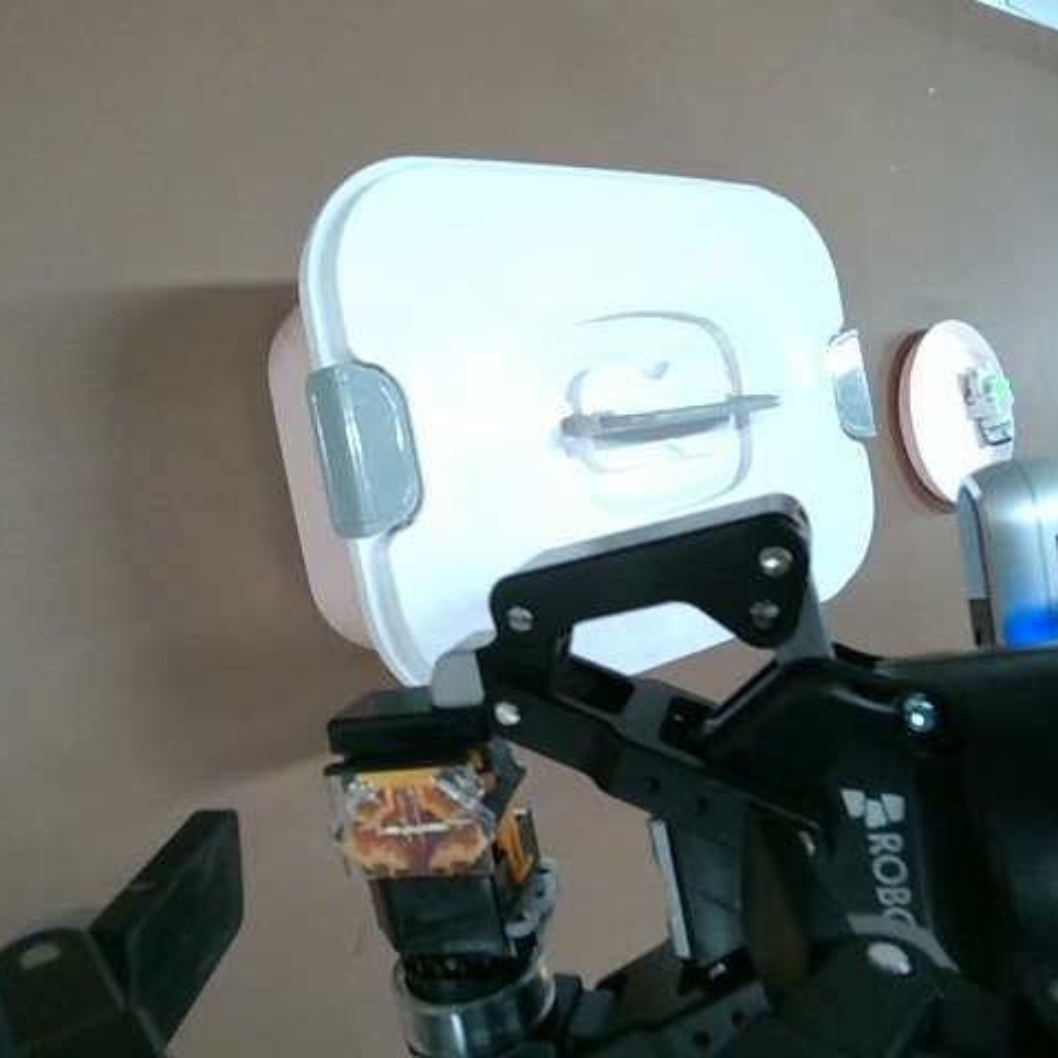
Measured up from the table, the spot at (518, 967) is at 27.1 centimetres.
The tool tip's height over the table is 31.3 centimetres.
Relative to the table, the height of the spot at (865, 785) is 34.6 centimetres.
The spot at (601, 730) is 29.3 centimetres above the table.
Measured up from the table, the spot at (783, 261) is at 15.4 centimetres.
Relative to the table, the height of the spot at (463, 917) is 26.5 centimetres.
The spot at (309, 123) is 0.0 centimetres above the table.
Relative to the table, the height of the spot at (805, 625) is 33.4 centimetres.
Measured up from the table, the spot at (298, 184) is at 0.0 centimetres.
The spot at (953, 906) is 36.2 centimetres above the table.
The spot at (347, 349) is 15.3 centimetres above the table.
